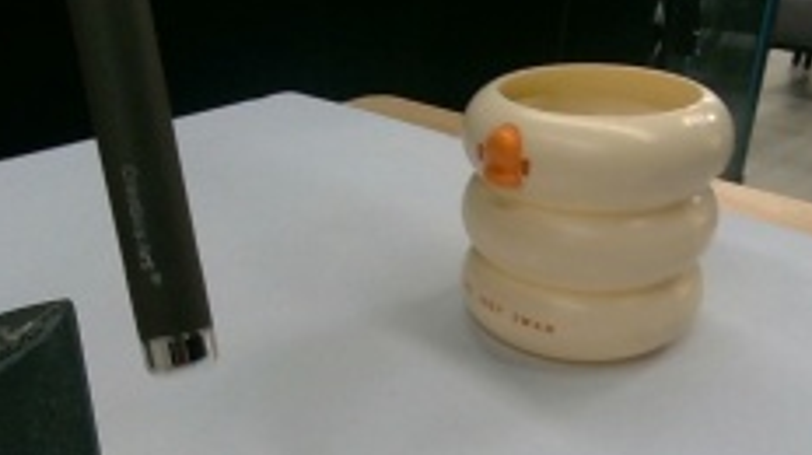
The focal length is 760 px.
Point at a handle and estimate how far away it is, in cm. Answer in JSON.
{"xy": [134, 148], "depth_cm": 17.7}
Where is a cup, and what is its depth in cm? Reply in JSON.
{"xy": [593, 208], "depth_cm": 26.9}
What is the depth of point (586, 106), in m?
0.330
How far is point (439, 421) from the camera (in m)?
0.281
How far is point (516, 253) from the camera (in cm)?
29.1
